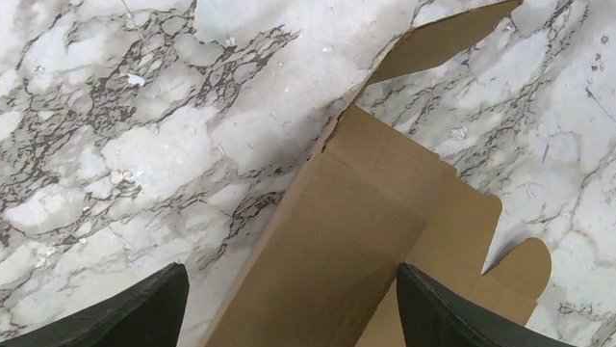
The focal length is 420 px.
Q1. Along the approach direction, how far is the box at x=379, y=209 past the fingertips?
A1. Estimated 1.7 centimetres.

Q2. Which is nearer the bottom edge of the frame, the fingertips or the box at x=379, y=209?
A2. The fingertips are closer to the bottom edge than the box at x=379, y=209.

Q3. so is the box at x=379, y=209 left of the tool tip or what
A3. No

